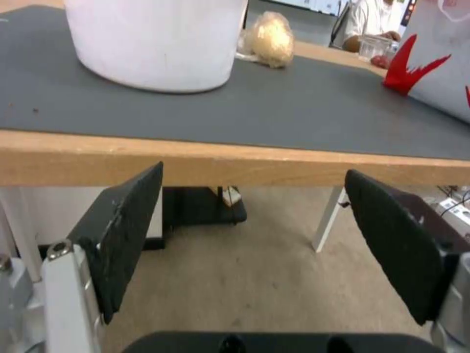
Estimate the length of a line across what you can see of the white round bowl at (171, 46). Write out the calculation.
Real span ≈ 18.0 cm
Opposite edges: (74, 46), (236, 46)
Span in pixels = 236 - 74 = 162 px
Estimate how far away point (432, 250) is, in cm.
7.6
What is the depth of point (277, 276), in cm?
114.0
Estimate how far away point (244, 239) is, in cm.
126.7
